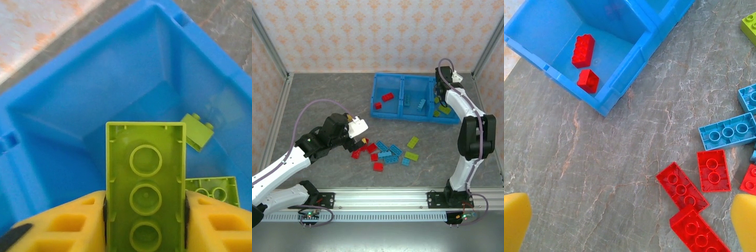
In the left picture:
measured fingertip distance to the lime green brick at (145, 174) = 0.019 meters.
